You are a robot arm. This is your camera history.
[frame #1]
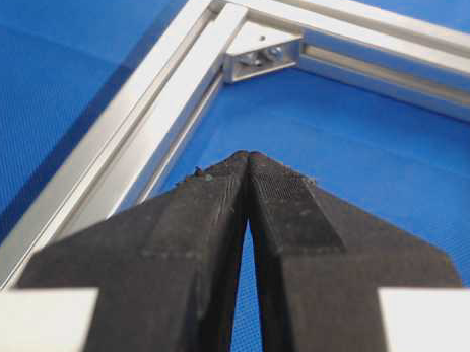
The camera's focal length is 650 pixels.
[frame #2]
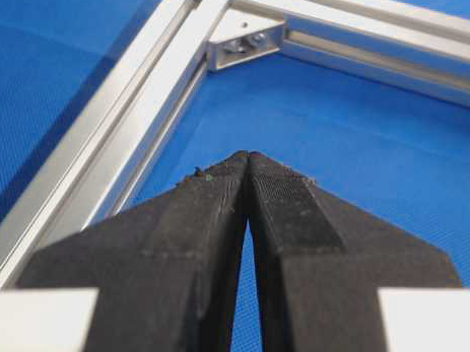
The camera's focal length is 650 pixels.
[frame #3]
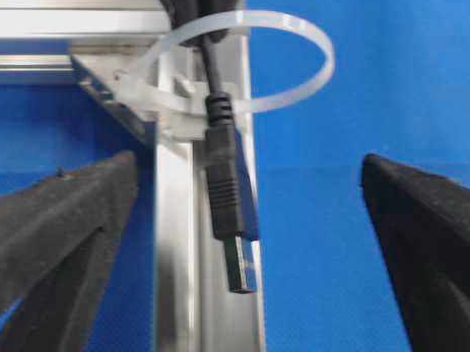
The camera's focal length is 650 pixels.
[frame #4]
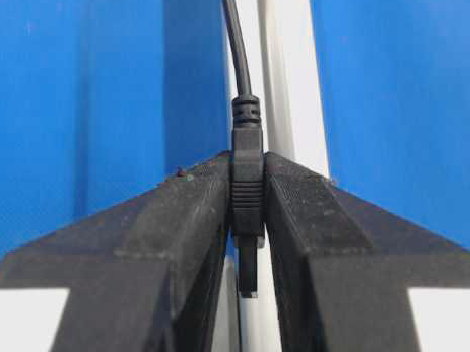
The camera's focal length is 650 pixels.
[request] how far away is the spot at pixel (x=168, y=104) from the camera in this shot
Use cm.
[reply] 23.9 cm, roughly.
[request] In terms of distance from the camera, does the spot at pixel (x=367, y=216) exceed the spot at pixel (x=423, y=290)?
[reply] Yes
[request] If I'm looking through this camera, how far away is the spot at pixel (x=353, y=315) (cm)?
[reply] Close to 6.6 cm.
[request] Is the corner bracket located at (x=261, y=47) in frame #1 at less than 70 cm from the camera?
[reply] Yes
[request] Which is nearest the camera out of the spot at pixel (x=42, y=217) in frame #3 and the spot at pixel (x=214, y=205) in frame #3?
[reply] The spot at pixel (x=42, y=217) in frame #3 is nearer the lens.
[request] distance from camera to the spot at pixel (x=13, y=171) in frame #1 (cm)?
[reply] The depth is 28.1 cm.
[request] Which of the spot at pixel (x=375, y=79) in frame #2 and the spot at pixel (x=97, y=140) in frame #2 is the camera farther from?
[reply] The more distant is the spot at pixel (x=375, y=79) in frame #2.
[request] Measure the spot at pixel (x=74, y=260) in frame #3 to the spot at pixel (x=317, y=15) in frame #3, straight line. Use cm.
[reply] My estimate is 16.8 cm.
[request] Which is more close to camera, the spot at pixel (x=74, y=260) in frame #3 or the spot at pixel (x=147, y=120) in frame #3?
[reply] The spot at pixel (x=74, y=260) in frame #3 is nearer the lens.
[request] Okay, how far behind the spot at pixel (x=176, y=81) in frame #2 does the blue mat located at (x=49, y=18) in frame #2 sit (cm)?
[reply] Just about 5.8 cm.
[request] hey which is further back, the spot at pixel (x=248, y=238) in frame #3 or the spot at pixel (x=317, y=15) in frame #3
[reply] My answer is the spot at pixel (x=317, y=15) in frame #3.
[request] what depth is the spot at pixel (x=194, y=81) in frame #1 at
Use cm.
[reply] Close to 28.9 cm.
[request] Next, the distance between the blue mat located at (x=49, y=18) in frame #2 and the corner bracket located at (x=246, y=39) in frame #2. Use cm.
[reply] Somewhere around 10.9 cm.
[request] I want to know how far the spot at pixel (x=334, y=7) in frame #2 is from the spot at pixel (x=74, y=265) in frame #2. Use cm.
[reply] That's roughly 27.7 cm.
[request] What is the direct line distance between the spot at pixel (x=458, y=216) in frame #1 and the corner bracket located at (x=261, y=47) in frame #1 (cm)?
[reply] ~12.1 cm
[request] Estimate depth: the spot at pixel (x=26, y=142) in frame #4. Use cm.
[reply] 22.9 cm.
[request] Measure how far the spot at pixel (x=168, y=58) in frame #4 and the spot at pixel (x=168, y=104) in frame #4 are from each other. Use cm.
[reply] It's about 2.0 cm.
